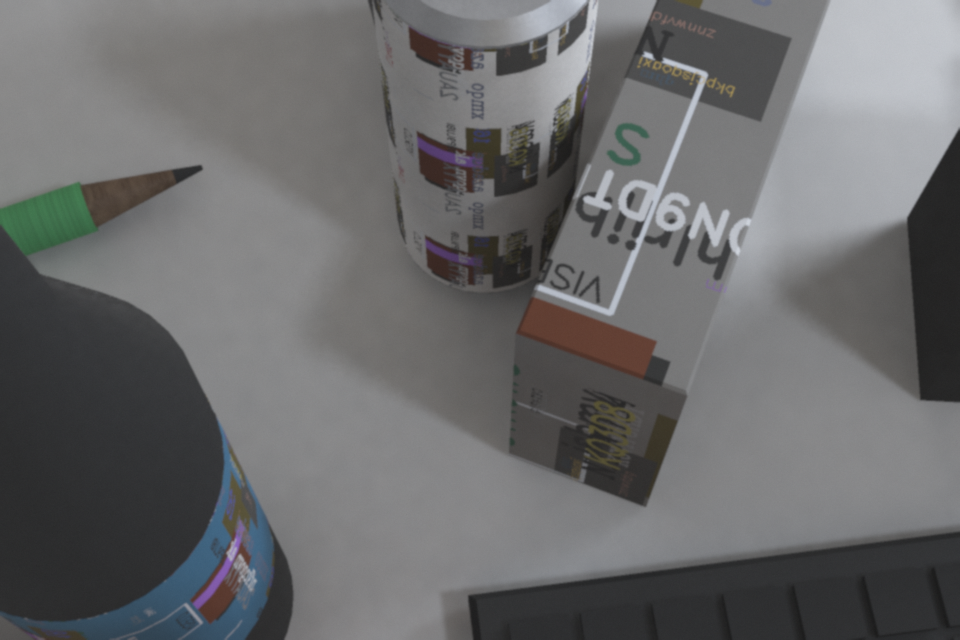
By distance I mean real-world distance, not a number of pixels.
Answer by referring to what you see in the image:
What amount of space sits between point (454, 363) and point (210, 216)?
3.56 inches

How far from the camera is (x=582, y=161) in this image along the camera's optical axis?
443 mm

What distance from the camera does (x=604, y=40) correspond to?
0.46 metres

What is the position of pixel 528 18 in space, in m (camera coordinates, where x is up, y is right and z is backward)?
(0.065, 0.010, -0.304)

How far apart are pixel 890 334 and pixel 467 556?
0.468ft

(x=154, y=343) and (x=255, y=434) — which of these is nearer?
(x=154, y=343)

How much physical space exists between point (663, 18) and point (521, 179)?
5.4cm

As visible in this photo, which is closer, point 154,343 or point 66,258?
point 154,343

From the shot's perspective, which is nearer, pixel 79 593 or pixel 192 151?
pixel 79 593

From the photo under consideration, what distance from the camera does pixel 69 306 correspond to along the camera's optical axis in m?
0.23

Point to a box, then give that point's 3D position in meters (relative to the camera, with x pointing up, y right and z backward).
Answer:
(654, 238), at (0.019, 0.041, -0.332)

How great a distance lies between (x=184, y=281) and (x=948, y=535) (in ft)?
0.76

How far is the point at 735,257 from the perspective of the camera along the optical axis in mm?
330

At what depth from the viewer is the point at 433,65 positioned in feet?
1.04

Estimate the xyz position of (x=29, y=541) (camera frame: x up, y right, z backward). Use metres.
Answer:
(-0.037, -0.076, -0.238)

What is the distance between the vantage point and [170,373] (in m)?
0.26

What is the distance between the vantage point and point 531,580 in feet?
1.27

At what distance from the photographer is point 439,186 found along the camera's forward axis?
1.203ft
